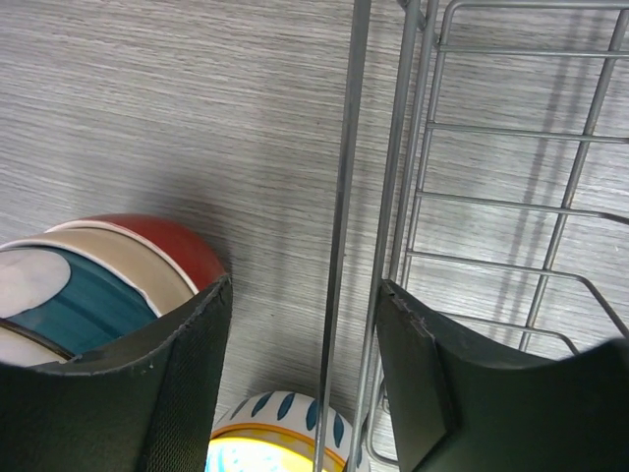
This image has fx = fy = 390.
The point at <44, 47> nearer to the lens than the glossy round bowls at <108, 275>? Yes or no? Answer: no
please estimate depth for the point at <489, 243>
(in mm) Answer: Roughly 197 mm from the viewpoint.
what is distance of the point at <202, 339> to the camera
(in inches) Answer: The camera is 4.1 in from the point at <202, 339>.
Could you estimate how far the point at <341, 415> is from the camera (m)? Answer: 0.263 m or so.
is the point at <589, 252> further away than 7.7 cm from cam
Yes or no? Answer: yes
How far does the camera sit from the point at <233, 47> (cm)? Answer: 19.4 cm, roughly.
